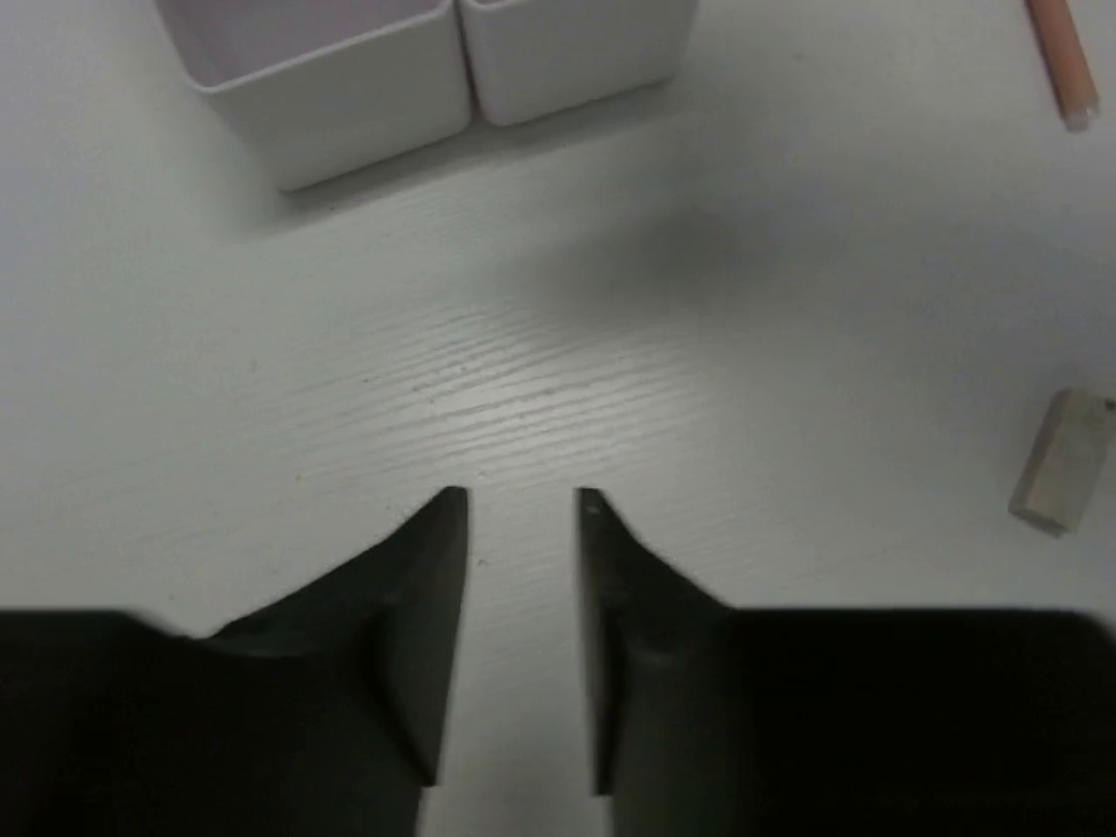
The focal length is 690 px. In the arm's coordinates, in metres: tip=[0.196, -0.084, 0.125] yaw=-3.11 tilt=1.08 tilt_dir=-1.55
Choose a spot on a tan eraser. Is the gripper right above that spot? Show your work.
Tan eraser: pixel (1059, 478)
Where the gripper would land: (529, 526)
Gap right in the image ≈ 0.201 m
Gap up in the image ≈ 0.018 m
Image right, in the arm's axes = (cos(yaw), sin(yaw)) = (cos(-3.11), sin(-3.11)) = (-1.000, -0.032)
Image up, in the arm's axes = (-sin(yaw), cos(yaw)) = (0.032, -1.000)
Move = gap right × image right + gap up × image up = 0.201 × (-1.000, -0.032) + 0.018 × (0.032, -1.000) = (-0.200, -0.024) m
Goal = tip + move = (0.196, -0.084) + (-0.200, -0.024) = (-0.004, -0.108) m
Distance to move = √((-0.200)² + (-0.024)²) = 0.201 m
Lined up (within 0.02 m)? 0.201 ≥ 0.02, so no
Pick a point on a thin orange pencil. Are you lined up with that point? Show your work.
Thin orange pencil: pixel (1078, 100)
Where the gripper would land: (529, 526)
Gap right in the image ≈ 0.231 m
Gap up in the image ≈ 0.178 m
Image right, in the arm's axes = (cos(yaw), sin(yaw)) = (cos(-3.11), sin(-3.11)) = (-1.000, -0.032)
Image up, in the arm's axes = (-sin(yaw), cos(yaw)) = (0.032, -1.000)
Move = gap right × image right + gap up × image up = 0.231 × (-1.000, -0.032) + 0.178 × (0.032, -1.000) = (-0.225, -0.185) m
Goal = tip + move = (0.196, -0.084) + (-0.225, -0.185) = (-0.029, -0.269) m
Distance to move = √((-0.225)² + (-0.185)²) = 0.291 m
Lined up (within 0.02 m)? 0.291 ≥ 0.02, so no
